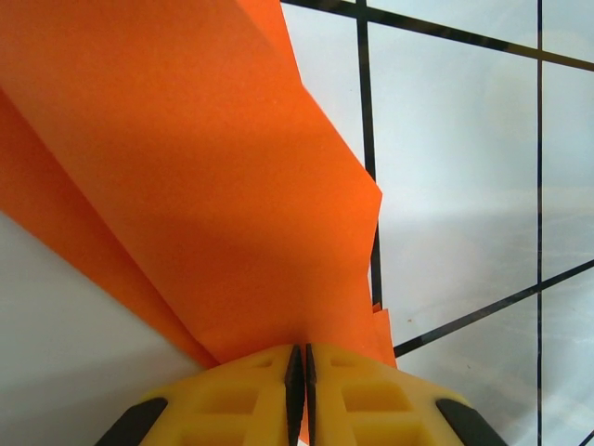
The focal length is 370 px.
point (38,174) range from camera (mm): 60
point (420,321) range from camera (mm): 121
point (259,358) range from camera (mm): 80
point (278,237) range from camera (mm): 84
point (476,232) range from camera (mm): 135
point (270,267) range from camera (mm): 84
